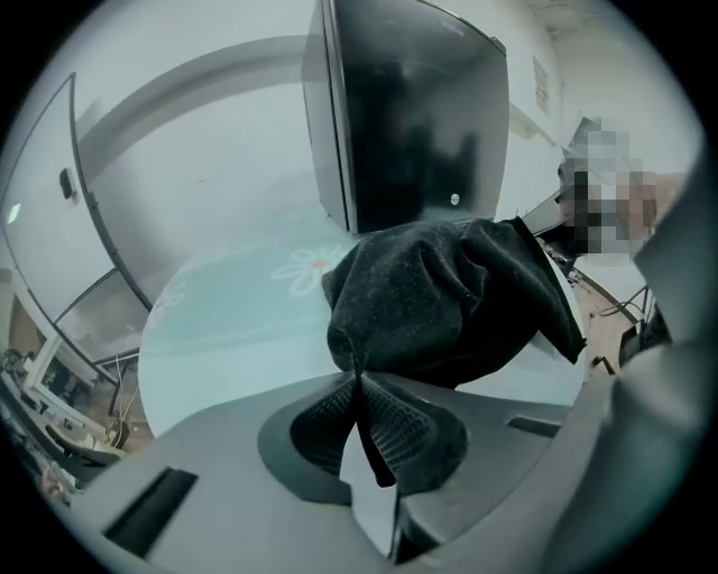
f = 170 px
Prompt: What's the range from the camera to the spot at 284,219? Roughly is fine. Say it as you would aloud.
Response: Fifty-four centimetres.

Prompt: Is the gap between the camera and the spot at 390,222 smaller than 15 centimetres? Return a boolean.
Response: False

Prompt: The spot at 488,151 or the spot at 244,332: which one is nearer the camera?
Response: The spot at 244,332.

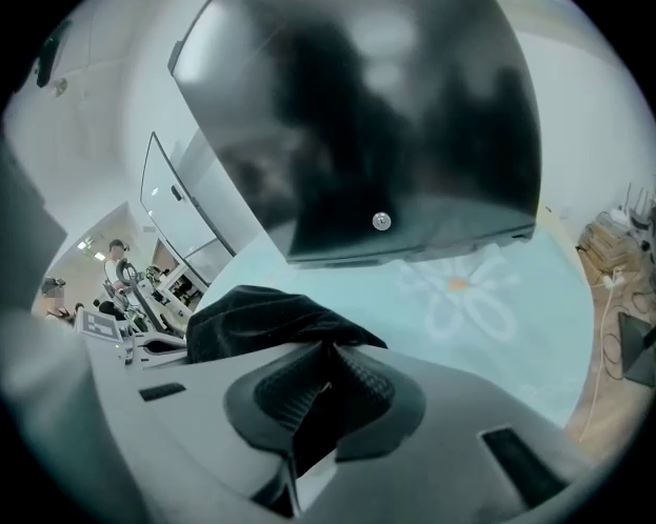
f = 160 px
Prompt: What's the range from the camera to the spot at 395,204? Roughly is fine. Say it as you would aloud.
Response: Sixteen centimetres.

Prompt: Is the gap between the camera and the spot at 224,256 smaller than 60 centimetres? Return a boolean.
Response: False

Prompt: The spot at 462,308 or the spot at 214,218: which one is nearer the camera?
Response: The spot at 462,308.

